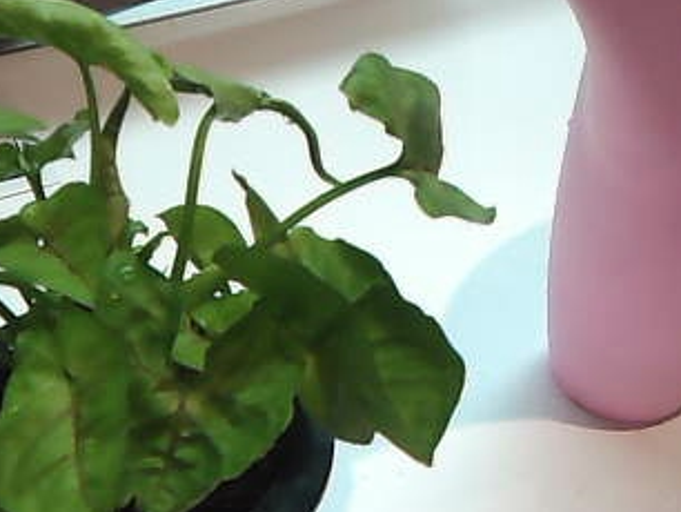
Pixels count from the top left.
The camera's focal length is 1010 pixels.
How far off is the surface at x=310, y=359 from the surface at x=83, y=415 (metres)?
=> 0.062 m.
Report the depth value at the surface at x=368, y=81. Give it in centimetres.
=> 27.4 cm.
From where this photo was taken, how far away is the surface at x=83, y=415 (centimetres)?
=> 22.3 cm.
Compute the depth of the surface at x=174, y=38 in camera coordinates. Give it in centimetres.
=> 75.7 cm.
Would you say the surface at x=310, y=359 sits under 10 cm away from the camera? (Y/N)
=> N.
